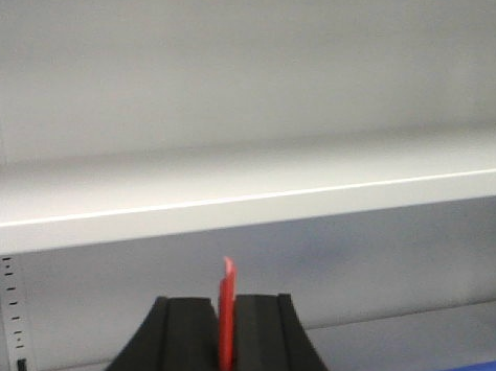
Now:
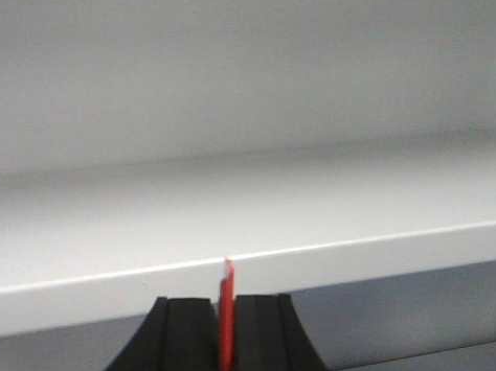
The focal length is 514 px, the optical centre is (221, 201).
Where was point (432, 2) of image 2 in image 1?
[399, 17]
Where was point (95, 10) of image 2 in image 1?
[118, 26]
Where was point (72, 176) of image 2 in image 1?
[99, 160]
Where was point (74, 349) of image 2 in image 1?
[99, 304]
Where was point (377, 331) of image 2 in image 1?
[353, 296]
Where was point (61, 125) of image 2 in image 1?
[89, 120]
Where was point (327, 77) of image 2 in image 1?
[309, 80]
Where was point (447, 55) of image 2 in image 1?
[412, 62]
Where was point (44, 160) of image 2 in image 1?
[76, 148]
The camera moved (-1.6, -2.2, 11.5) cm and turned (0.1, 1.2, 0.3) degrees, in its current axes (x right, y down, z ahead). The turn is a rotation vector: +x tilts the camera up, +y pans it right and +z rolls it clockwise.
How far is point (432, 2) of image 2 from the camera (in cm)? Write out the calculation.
In image 1: (399, 17)
Lens distortion: small
Without the rotation = (399, 17) rotated by (-0.1, -1.2, -0.3) degrees = (386, 18)
Parallax in x = 386 - 432 = -46 px
Pixels from centre = 386 - 221 = 165 px
Depth = (focal length × move right - pixels from centre × move ahead) / parallax = (514 × (-1.6) - 165 × 11.5) / (-46) = (-822.4 - 1897.5) / (-46) = -2719.9 / (-46) = 59.1 cm
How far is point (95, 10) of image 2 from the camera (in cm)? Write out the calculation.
In image 1: (118, 26)
Lens distortion: small
Without the rotation = (118, 26) rotated by (-0.1, -1.2, -0.3) degrees = (106, 27)
Parallax in y = 27 - 10 = 17 px
Pixels from centre = 27 - 201 = -174 px
Depth = (focal length × move down - pixels from centre × move ahead) / parallax = (514 × (-2.2) - (-174) × 11.5) / 17 = (-1130.8 - (-2001)) / 17 = 870.2 / 17 = 51.2 cm
